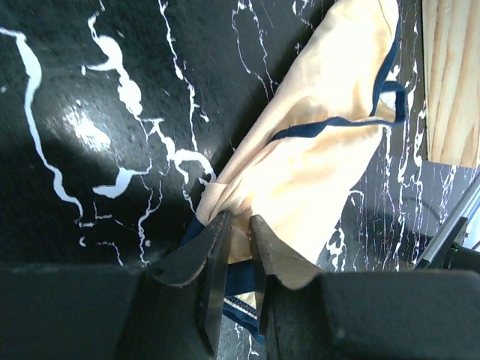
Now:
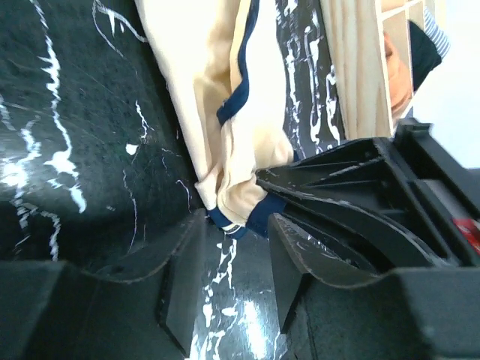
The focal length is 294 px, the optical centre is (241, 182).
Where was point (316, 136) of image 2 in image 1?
[402, 175]
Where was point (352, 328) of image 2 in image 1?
on the gripper
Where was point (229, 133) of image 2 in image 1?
moved
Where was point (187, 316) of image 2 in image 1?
on the gripper
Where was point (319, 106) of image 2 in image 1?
[408, 147]
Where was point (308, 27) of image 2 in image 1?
[407, 80]
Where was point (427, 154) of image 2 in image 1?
moved
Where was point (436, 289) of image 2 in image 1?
on the gripper
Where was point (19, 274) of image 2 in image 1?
on the gripper
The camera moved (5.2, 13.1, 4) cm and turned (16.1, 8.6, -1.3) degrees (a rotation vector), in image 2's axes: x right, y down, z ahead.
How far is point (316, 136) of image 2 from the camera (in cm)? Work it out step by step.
Match in image 1: (402, 175)
Lens distortion: small
Without the rotation = (402, 175) rotated by (-16.1, -8.6, 1.3) degrees = (352, 260)
Parallax in y = 260 - 136 = 124 px
Pixels from centre = 260 - 182 = 78 px
Depth = (focal length · move down - pixels from centre · move ahead) / parallax = (294 · 13.1 - 78 · 4) / 124 = (3851.4 - 312) / 124 = 3539.4 / 124 = 28.5 cm
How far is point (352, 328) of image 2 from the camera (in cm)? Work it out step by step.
Match in image 1: it moves with the camera, so can't triangulate
Depth by eye ≈ 4.9 cm
